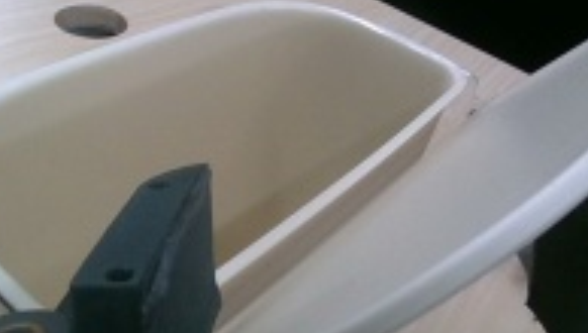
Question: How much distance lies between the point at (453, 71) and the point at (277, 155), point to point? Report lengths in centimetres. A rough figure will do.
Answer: 7cm

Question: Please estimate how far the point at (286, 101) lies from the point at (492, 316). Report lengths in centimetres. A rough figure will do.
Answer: 17cm

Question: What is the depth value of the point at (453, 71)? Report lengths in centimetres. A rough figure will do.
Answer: 22cm

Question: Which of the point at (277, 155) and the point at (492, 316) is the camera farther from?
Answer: the point at (492, 316)

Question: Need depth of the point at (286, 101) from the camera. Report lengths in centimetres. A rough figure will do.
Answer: 24cm

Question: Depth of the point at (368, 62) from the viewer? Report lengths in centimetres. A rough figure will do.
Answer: 23cm

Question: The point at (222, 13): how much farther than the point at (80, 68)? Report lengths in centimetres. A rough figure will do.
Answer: 4cm

